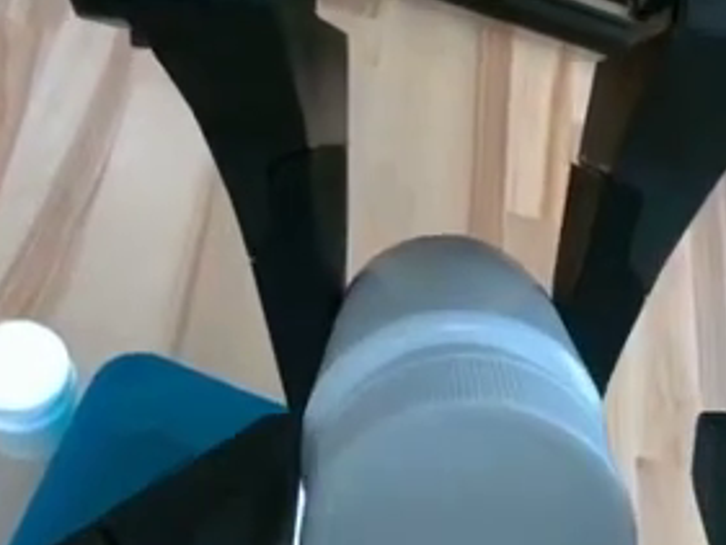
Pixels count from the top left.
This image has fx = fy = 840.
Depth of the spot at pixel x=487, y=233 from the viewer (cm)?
49.3 cm

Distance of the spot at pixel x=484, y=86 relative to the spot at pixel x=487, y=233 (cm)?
11.0 cm

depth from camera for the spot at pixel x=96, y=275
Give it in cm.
42.3 cm

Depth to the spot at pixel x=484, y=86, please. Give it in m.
0.544 m

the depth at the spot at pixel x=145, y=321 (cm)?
41.9 cm

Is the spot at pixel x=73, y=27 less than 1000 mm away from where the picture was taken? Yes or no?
Yes

